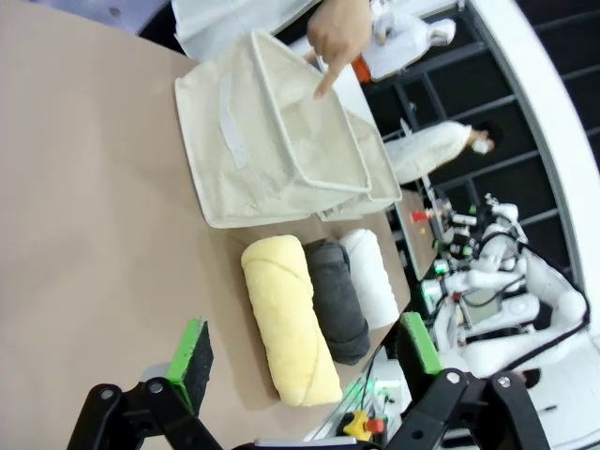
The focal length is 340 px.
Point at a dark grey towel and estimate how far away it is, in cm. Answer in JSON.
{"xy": [344, 328], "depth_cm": 50.7}
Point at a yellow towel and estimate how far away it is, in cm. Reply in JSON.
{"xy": [305, 377], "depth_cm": 37.5}
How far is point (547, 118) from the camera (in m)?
3.161
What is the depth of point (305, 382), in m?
0.374
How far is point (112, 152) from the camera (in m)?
0.305
